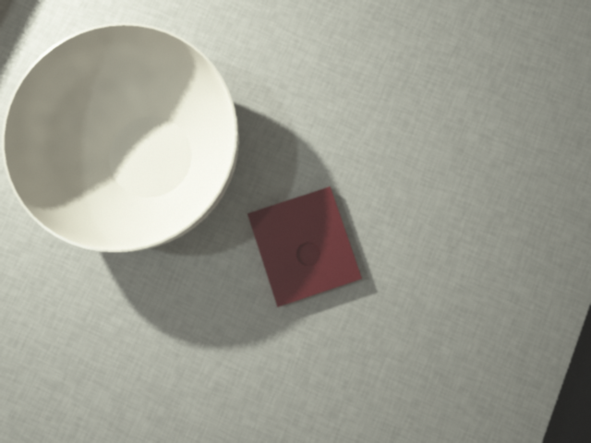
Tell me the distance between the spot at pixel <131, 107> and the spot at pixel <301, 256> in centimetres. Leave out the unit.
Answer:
26.7
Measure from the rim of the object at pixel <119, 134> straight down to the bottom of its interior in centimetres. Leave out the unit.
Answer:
8.5
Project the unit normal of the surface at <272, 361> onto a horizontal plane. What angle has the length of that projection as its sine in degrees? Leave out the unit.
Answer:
0
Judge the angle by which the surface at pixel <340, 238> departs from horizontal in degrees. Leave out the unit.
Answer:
0
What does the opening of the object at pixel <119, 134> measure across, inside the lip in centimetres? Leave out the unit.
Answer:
22.6
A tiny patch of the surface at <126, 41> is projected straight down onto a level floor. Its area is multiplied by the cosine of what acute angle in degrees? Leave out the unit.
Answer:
77
